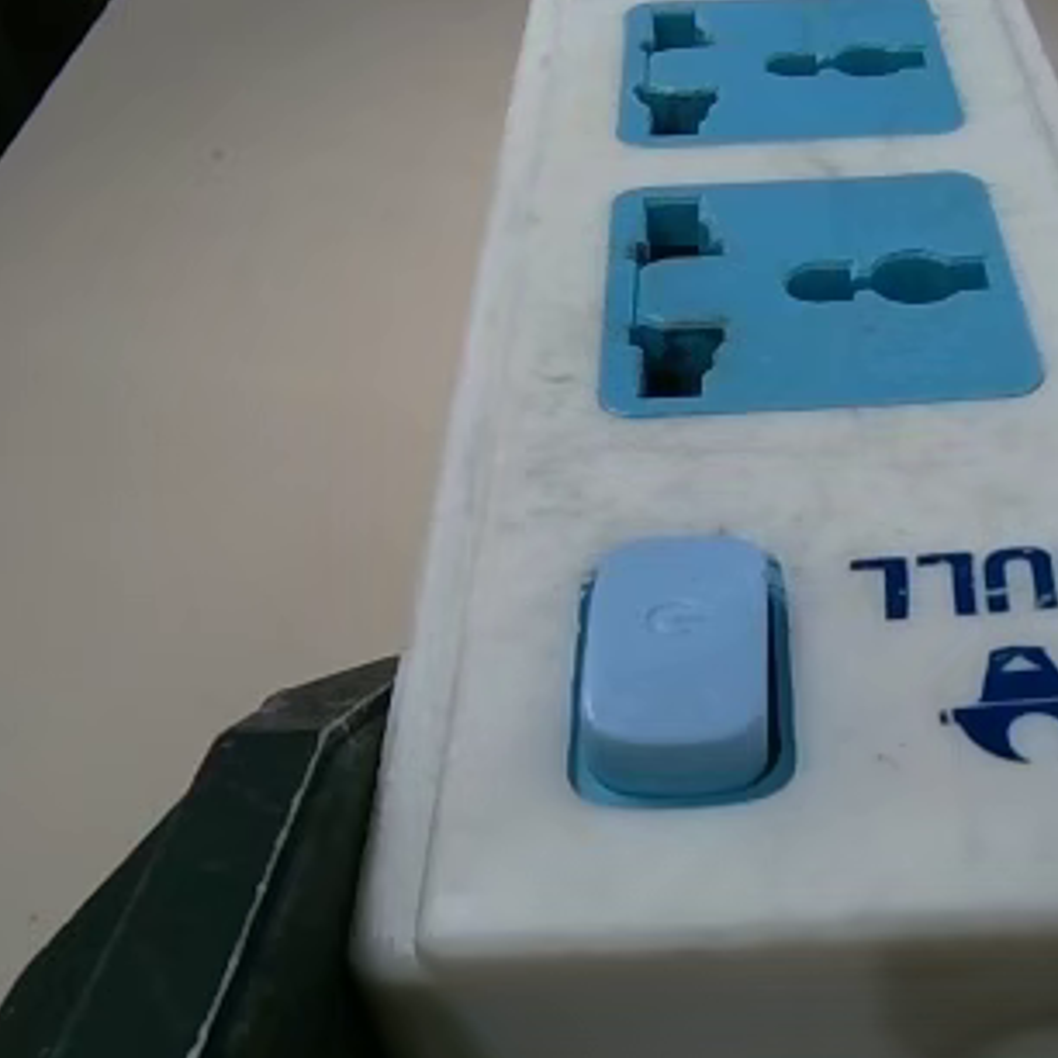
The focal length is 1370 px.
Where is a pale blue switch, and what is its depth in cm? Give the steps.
Position in the image: (672, 662)
Opposite edges: (582, 669), (772, 669)
Apparent size = 772 - 582 = 190 px
Actual size ≈ 1.0 cm
Depth = focal length * actual size / apparent size = 1370 * 1.0 / 190 = 7.2 cm
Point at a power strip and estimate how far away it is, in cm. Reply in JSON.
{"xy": [873, 803], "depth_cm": 7.1}
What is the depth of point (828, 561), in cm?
8.3
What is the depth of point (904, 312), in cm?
10.4
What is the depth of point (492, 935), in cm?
6.7
